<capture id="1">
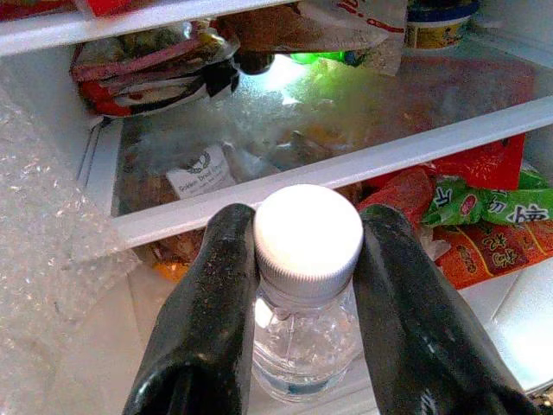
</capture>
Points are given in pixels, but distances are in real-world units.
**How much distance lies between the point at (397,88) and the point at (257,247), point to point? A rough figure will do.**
The direct distance between the point at (397,88) and the point at (257,247) works out to 47 centimeters.

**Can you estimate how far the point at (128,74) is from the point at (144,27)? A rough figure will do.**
Measured point to point, the point at (144,27) and the point at (128,74) are 29 centimeters apart.

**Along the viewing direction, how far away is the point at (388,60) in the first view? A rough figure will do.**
The z-distance from the camera to the point at (388,60) in the first view is 48 centimeters.

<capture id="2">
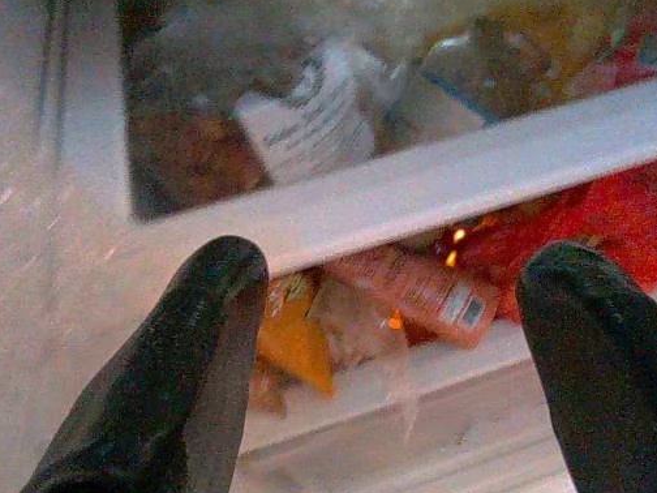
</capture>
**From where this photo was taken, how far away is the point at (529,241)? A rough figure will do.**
From the look of it, the point at (529,241) is 36 centimeters from the camera.

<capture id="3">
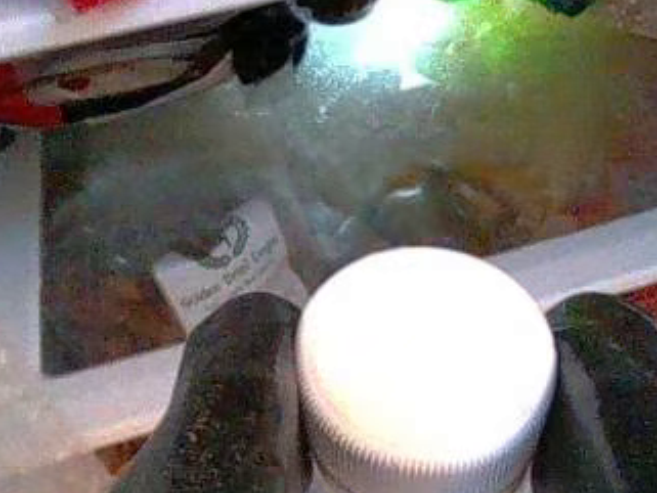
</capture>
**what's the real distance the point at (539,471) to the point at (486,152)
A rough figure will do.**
Between the point at (539,471) and the point at (486,152), the distance is 42 centimeters.

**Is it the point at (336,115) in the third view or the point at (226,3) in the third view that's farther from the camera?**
Checking the point at (336,115) in the third view against the point at (226,3) in the third view, the farther from the camera turns out to be the point at (336,115) in the third view.

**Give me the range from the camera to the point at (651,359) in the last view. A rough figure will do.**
The distance between the lens and the point at (651,359) in the last view is 8 centimeters.

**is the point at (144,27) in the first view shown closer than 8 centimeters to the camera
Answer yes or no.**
no

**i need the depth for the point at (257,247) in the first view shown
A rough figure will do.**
From the look of it, the point at (257,247) in the first view shown is 9 centimeters from the camera.

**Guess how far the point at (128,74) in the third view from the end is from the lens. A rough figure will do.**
The depth of the point at (128,74) in the third view from the end is 44 centimeters.

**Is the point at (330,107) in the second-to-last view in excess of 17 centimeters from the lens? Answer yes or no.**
yes

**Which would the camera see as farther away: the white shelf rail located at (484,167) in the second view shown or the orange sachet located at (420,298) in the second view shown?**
Out of the white shelf rail located at (484,167) in the second view shown and the orange sachet located at (420,298) in the second view shown, the one further from the camera is the orange sachet.

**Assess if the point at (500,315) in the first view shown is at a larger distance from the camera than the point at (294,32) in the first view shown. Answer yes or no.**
yes

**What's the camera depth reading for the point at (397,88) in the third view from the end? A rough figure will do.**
The z-distance from the camera to the point at (397,88) in the third view from the end is 49 centimeters.

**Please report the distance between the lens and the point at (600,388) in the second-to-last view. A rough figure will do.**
The distance from the camera to the point at (600,388) in the second-to-last view is 7 centimeters.

